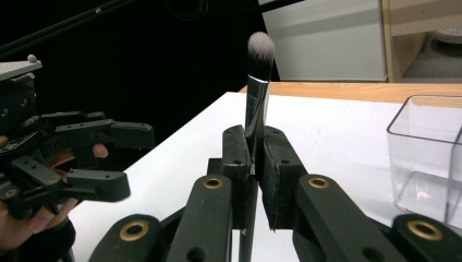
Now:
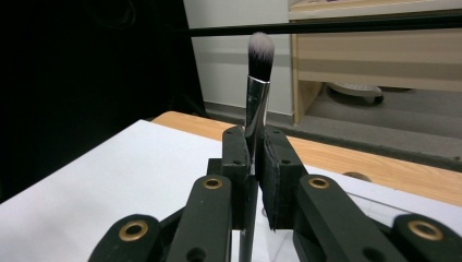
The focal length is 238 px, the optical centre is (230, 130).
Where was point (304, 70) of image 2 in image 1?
[399, 22]
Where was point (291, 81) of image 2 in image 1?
[382, 39]
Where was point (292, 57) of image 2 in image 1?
[382, 10]
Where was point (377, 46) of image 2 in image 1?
out of view
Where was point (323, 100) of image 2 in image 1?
[427, 58]
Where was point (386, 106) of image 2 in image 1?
out of view
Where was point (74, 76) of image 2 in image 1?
[164, 70]
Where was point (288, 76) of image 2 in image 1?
[377, 34]
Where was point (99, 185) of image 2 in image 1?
[201, 147]
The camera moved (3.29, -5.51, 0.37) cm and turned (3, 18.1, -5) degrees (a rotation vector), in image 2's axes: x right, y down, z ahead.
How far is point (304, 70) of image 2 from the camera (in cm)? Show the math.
Same point in image 1: (399, 22)
Lens distortion: small
Corrected for the turn = (399, 22) rotated by (-3, -18.1, 5) degrees = (309, 61)
Shift in y = 61 − 70 = -9 px, too small to triangulate
Depth by eye ≈ 143.8 cm
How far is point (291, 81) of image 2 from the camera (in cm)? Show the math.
Same point in image 1: (382, 39)
Lens distortion: small
Corrected for the turn = (382, 39) rotated by (-3, -18.1, 5) degrees = (295, 73)
Shift in y = 73 − 81 = -8 px, too small to triangulate
Depth by eye ≈ 149.5 cm
